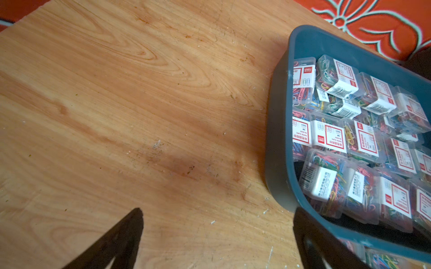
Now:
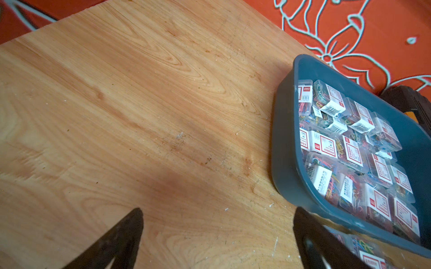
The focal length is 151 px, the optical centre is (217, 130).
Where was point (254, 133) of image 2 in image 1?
[245, 130]
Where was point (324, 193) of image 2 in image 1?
[327, 197]
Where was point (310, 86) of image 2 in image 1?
[312, 66]
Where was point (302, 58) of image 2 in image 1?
[301, 31]
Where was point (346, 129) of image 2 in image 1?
[359, 112]
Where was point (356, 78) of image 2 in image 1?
[377, 42]
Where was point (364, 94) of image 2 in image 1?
[385, 65]
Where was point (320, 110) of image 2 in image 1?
[327, 93]
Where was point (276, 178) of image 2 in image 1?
[269, 183]
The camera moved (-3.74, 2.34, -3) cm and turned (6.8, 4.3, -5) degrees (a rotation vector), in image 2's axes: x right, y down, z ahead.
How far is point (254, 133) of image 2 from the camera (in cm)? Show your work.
Same point in image 1: (245, 130)
Lens distortion: small
With the camera's turn undone = (245, 130) rotated by (-6.8, -4.3, 5) degrees = (233, 150)
Disparity in x = 233 - 254 = -21 px
Pixels from centre = 233 - 217 = 16 px
Depth = (focal length * move right - pixels from centre * move ahead) / disparity = (151 * (-3.74) - 16 * (-3)) / (-21) = (-564.74 - (-48)) / (-21) = -516.74 / (-21) = 24.6 cm
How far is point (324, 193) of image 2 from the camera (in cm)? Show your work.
Same point in image 1: (327, 197)
Lens distortion: small
With the camera's turn undone = (327, 197) rotated by (-6.8, -4.3, 5) degrees = (310, 225)
Disparity in y = 225 - 193 = 32 px
Pixels from centre = 225 - 130 = 95 px
Depth = (focal length * move down - pixels from centre * move ahead) / disparity = (151 * 2.34 - 95 * (-3)) / 32 = (353.34 - (-285)) / 32 = 638.34 / 32 = 19.9 cm
